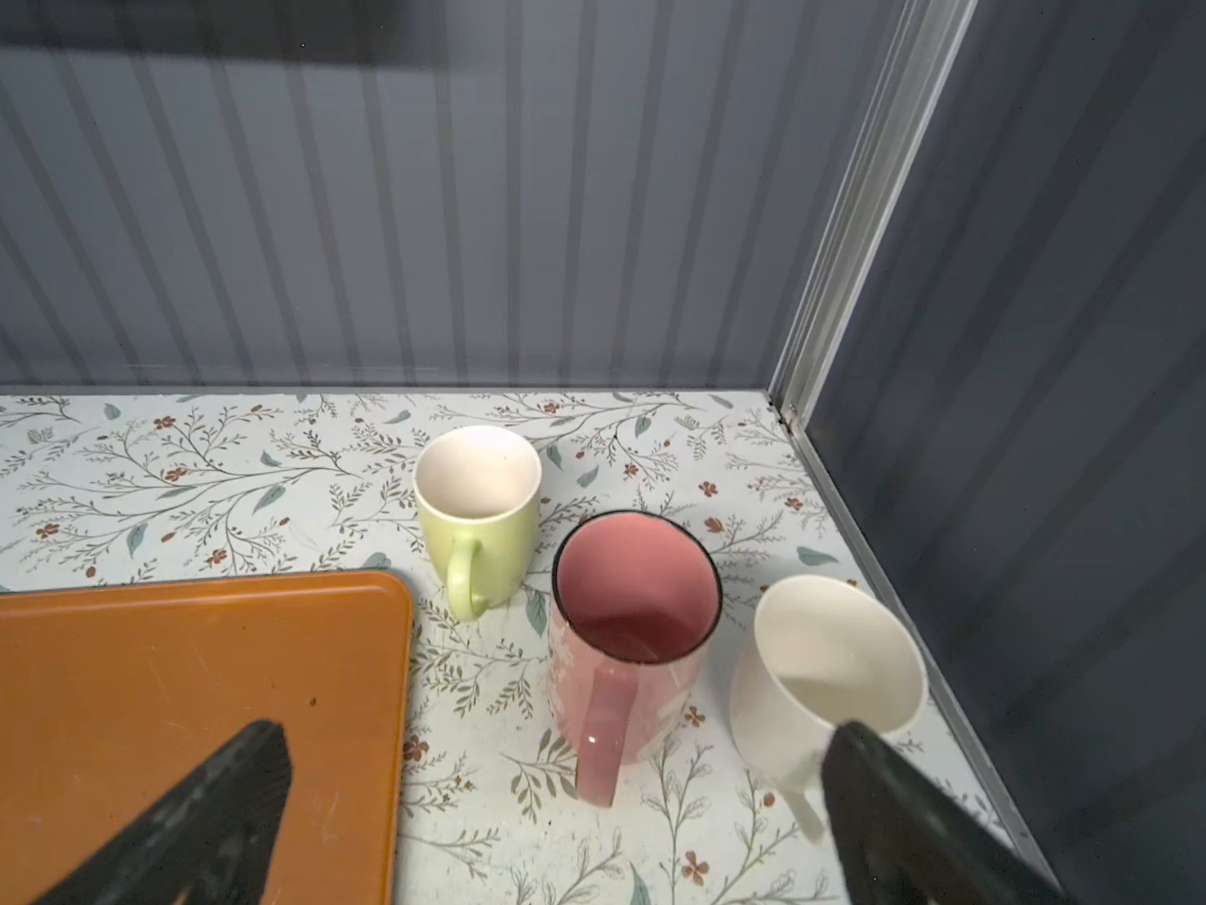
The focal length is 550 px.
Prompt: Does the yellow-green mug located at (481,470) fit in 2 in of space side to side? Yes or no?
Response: No.

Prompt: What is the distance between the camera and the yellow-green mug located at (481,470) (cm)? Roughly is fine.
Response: The depth is 39 cm.

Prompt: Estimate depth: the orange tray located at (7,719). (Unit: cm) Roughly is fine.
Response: Around 32 cm.

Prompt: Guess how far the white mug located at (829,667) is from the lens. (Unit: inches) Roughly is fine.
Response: I'd say 13 in.

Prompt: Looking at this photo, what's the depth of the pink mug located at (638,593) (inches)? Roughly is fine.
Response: About 14 in from the camera.

